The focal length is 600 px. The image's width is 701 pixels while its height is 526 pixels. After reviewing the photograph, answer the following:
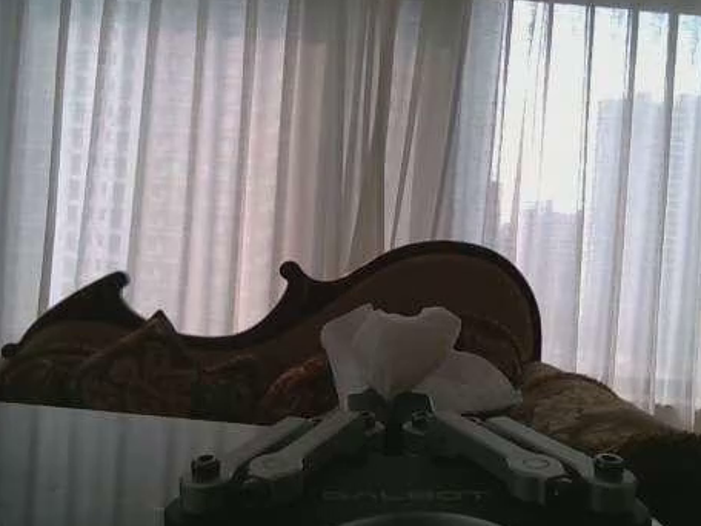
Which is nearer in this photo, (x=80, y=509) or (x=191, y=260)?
(x=80, y=509)

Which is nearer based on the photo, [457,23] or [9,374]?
[9,374]

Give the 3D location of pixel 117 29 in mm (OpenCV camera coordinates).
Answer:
(-959, -962, 2476)

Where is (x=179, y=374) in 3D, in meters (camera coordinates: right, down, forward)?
(-0.441, 0.288, 1.553)

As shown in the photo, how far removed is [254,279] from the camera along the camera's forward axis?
248.8 centimetres

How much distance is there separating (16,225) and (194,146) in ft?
2.655

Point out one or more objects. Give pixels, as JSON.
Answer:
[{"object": "paper", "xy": [401, 356]}]

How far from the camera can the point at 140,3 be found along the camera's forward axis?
2475 millimetres

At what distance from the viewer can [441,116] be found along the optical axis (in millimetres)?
2506

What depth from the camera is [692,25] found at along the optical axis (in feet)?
8.181

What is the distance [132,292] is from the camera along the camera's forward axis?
2473mm

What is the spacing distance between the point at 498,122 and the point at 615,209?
1.992 ft

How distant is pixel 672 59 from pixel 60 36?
2.548 m

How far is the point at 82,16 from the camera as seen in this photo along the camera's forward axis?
2.476m

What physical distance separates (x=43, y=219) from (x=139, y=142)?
1.666 feet

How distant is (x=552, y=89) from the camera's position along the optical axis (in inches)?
98.22

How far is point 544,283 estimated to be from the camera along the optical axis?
248.9 centimetres
